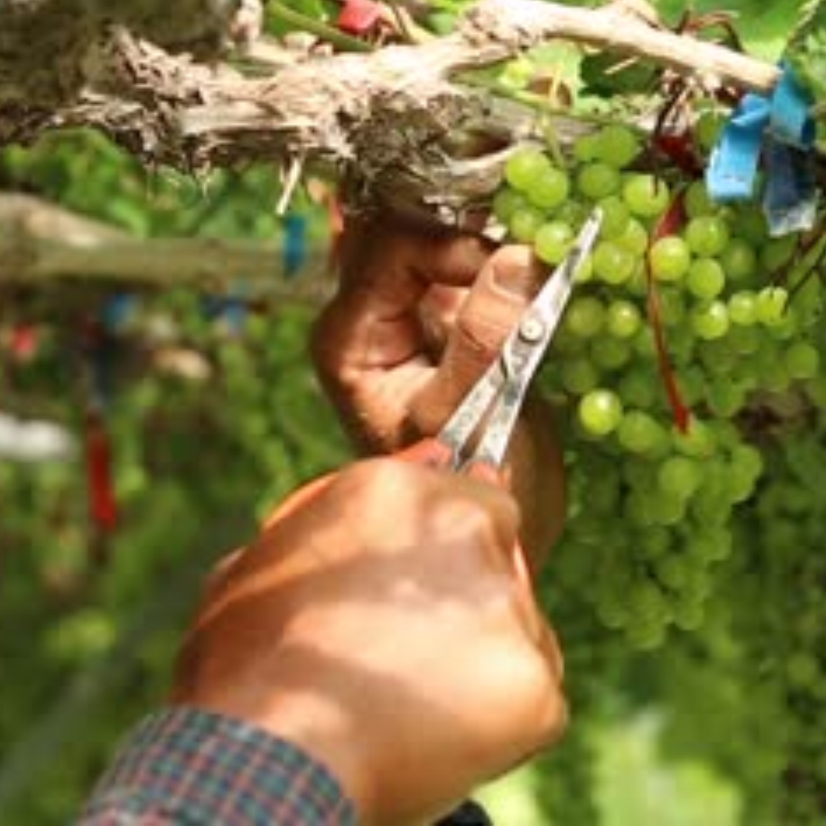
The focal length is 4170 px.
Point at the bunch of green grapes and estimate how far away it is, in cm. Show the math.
Pixel: (628, 372)
Opposite edges: (628, 131), (680, 624)
Span in the image = √((680 − 628)² + (624 − 131)²) = 496 px
True span ≈ 19.0 cm
Distance = focal length × true span ÷ span in the image = 4170 × 19.0 ÷ 496 = 159.7 cm
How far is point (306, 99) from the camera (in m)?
1.565
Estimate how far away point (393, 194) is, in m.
1.604
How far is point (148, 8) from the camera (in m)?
1.425
